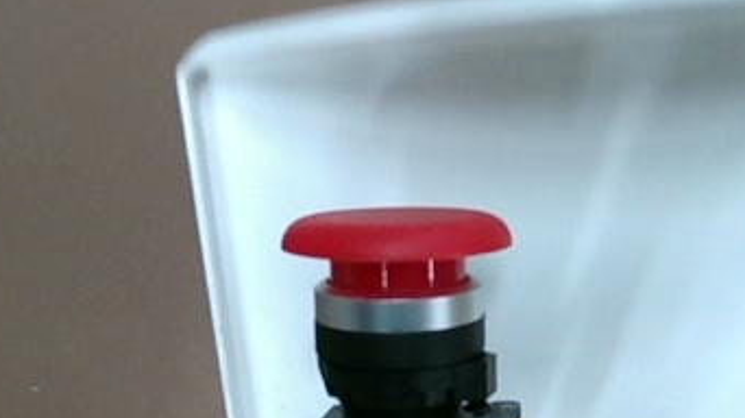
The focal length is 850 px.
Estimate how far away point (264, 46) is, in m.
0.305
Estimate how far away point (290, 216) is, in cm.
31.3
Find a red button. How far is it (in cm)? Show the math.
Location: (391, 253)
Edges: (292, 252), (482, 252)
Size in the image = 482 − 292 = 190 px
Real size ≈ 3.2 cm
Depth = focal length × real size ÷ size in the image = 850 × 3.2 ÷ 190 = 14.3 cm
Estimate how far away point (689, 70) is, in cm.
28.0
